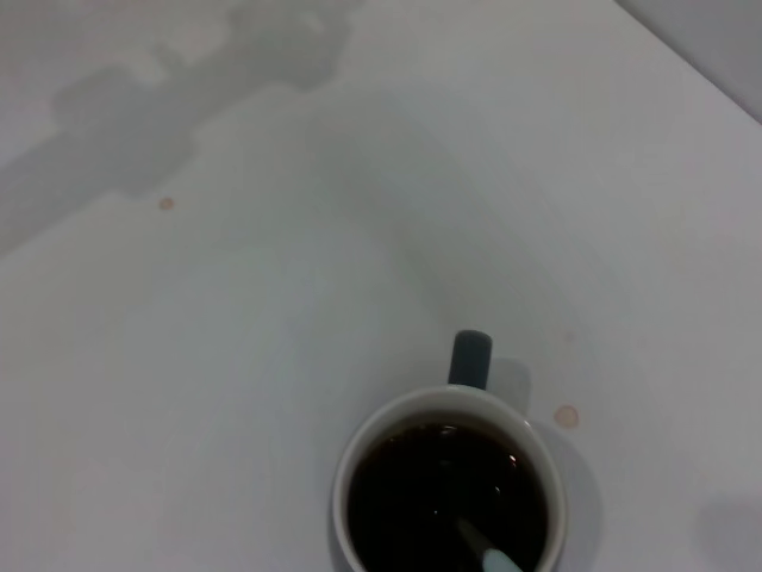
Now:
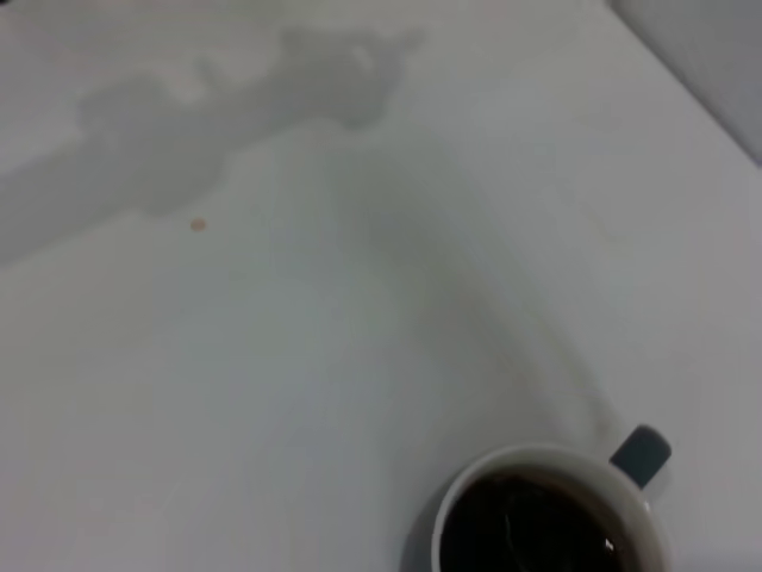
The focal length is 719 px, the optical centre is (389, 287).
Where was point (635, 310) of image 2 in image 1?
[595, 225]
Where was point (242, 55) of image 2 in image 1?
[197, 36]
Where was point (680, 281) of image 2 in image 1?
[636, 193]
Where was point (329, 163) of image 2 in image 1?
[291, 127]
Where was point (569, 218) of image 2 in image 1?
[525, 148]
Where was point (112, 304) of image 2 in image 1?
[103, 283]
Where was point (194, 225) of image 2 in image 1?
[170, 201]
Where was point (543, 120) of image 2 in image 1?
[492, 59]
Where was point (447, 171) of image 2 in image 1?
[404, 119]
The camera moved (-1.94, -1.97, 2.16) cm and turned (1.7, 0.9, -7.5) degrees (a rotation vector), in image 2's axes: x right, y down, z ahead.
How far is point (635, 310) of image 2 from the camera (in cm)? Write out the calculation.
Same point in image 1: (595, 225)
Lens distortion: small
Corrected for the turn = (595, 225) rotated by (-1.7, -0.9, 7.5) degrees = (587, 273)
Parallax in x = 587 - 635 = -48 px
Pixels from centre = 587 - 389 = 198 px
Depth = (focal length × move right - pixels from centre × move ahead) / parallax = (719 × (-1.94) - 198 × 2.16) / (-48) = (-1394.86 - 427.68) / (-48) = -1822.54 / (-48) = 38.0 cm
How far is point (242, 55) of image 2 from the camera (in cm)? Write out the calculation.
Same point in image 1: (197, 36)
Lens distortion: small
Corrected for the turn = (197, 36) rotated by (-1.7, -0.9, 7.5) degrees = (220, 35)
Parallax in x = 220 - 242 = -22 px
Pixels from centre = 220 - 389 = -169 px
Depth = (focal length × move right - pixels from centre × move ahead) / parallax = (719 × (-1.94) - (-169) × 2.16) / (-22) = (-1394.86 - (-365.04)) / (-22) = -1029.82 / (-22) = 46.8 cm
